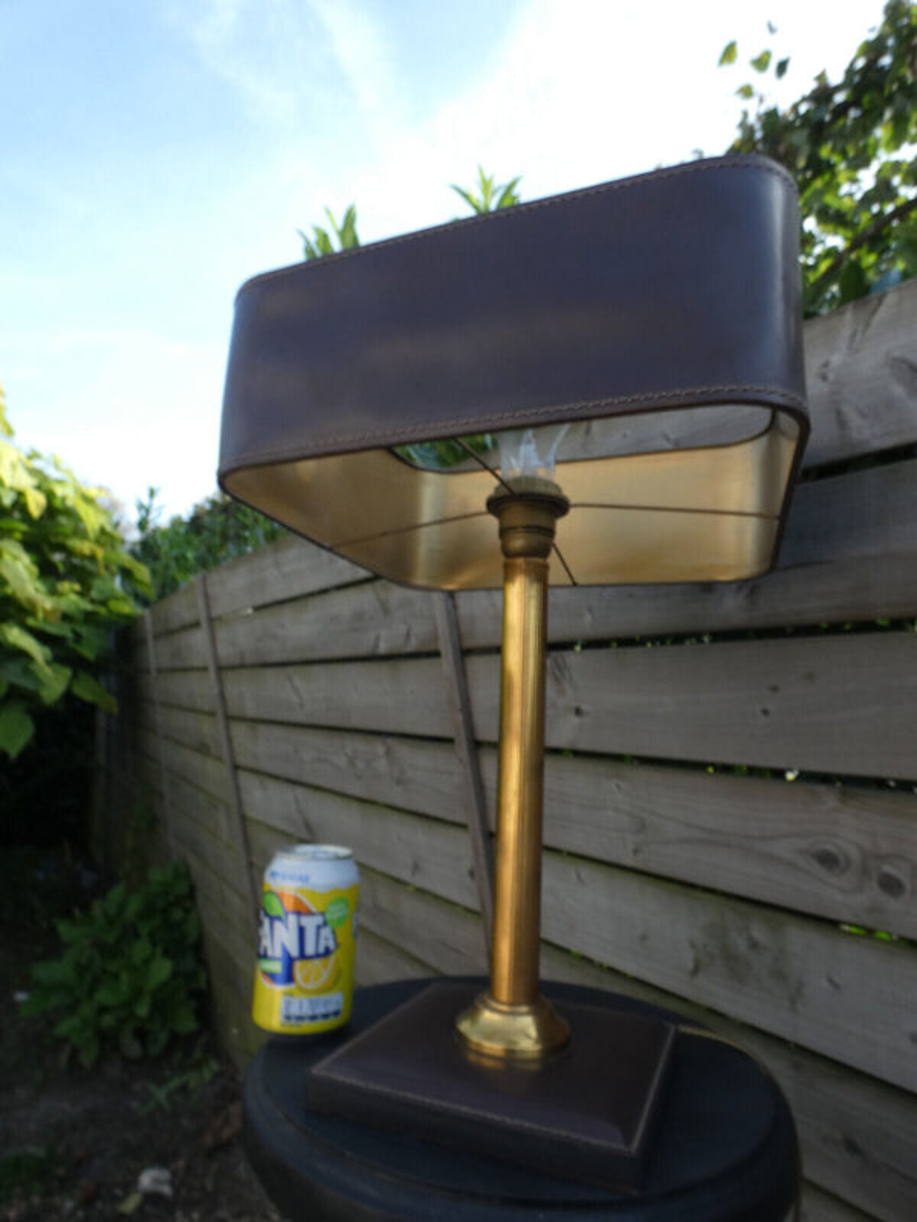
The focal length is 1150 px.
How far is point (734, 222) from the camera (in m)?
0.503
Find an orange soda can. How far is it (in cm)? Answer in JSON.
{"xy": [306, 940], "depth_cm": 69.1}
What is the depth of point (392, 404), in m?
0.538
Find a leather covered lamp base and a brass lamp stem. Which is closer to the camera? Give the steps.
Leather covered lamp base: at (508, 1097), depth ≈ 57.2 cm
Brass lamp stem: at (521, 785), depth ≈ 64.2 cm
Depths: 57.2 < 64.2
Closer to the camera: leather covered lamp base
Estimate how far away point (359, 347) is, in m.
0.552
